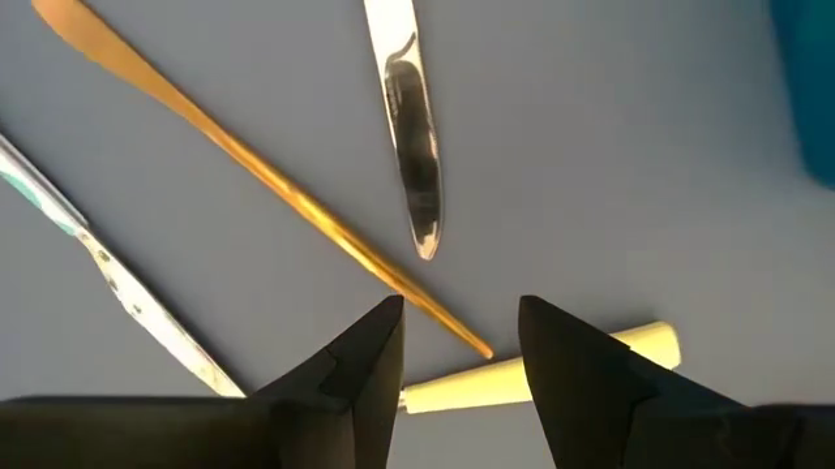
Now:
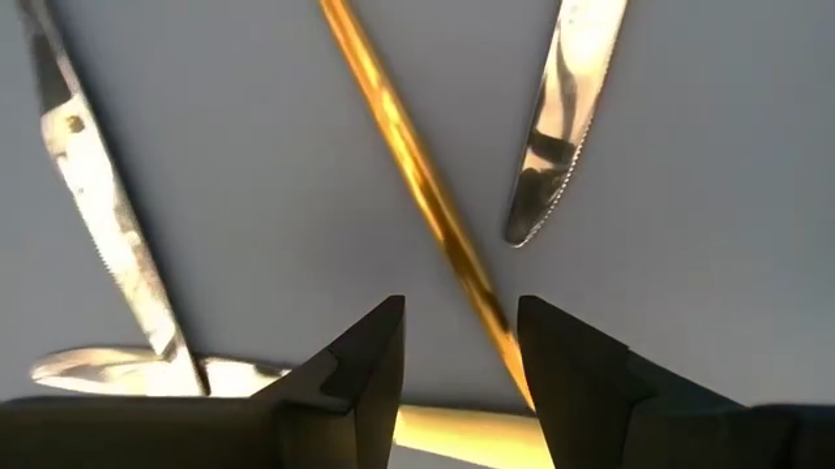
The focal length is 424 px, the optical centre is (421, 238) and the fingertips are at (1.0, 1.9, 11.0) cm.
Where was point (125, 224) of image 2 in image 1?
[181, 332]
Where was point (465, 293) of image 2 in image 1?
[413, 301]
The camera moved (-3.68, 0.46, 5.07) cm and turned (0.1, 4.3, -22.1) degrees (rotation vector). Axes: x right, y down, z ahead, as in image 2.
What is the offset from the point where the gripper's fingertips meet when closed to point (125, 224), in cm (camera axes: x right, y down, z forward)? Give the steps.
In image 1: (181, 332)
Lens distortion: small
With the camera's turn undone = (181, 332) rotated by (-0.1, -4.3, 22.1) degrees = (118, 229)
Disparity in x = 118 - 125 = -7 px, too small to triangulate
Depth by eye ~ 10.7 cm
Right of the camera = (x - centre x) * depth / focal length = (125 - 421) * 10.7 / 424 = -7.5 cm
Down from the camera = (y - centre y) * depth / focal length = (224 - 238) * 10.7 / 424 = -0.4 cm
Offset = (right, down, depth) - fingertips = (-7.5, -0.4, 10.7) - (1.0, 1.9, 11.0) = (-8.5, -2.3, -0.3) cm
If I closed now, would that point be between the fingertips? no
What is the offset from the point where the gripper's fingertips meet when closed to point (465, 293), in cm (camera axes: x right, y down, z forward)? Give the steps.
In image 1: (413, 301)
Lens distortion: small
With the camera's turn undone = (413, 301) rotated by (-0.1, -4.3, 22.1) degrees = (358, 288)
Disparity in x = 358 - 465 = -107 px
Pixels from centre = 358 - 421 = -63 px
Depth = (focal length * move right - pixels from centre * move ahead) / disparity = (424 * (-3.68) - (-63) * 5.07) / (-107) = (-1560.32 - (-319.41)) / (-107) = -1240.91 / (-107) = 11.6 cm
Right of the camera = (x - centre x) * depth / focal length = (465 - 421) * 11.6 / 424 = 1.2 cm
Down from the camera = (y - centre y) * depth / focal length = (293 - 238) * 11.6 / 424 = 1.5 cm
Offset = (right, down, depth) - fingertips = (1.2, 1.5, 11.6) - (1.0, 1.9, 11.0) = (0.2, -0.4, 0.6) cm
If I closed now, would that point be between the fingertips? maybe
